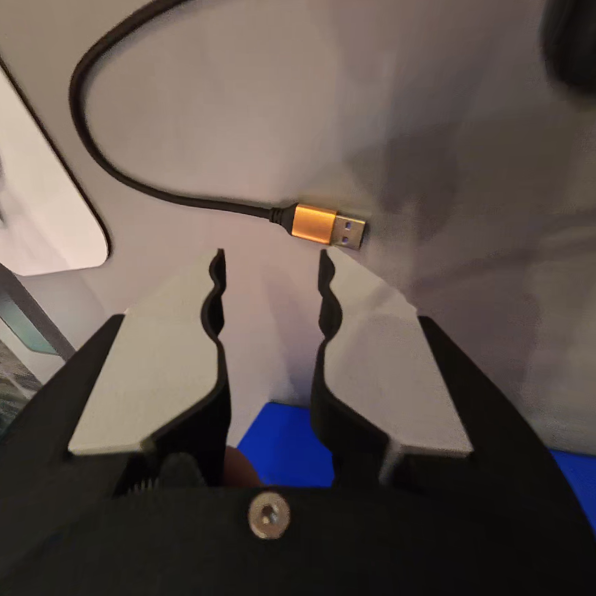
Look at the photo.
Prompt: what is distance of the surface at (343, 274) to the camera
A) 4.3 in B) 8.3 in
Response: A

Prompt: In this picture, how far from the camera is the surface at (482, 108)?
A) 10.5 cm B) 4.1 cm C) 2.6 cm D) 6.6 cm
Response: A

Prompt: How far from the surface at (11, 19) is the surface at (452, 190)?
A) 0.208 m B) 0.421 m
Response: A

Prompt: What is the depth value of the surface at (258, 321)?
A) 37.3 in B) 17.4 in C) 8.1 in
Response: C

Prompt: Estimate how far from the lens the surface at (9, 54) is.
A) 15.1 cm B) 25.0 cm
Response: A

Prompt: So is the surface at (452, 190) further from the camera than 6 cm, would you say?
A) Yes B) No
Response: A

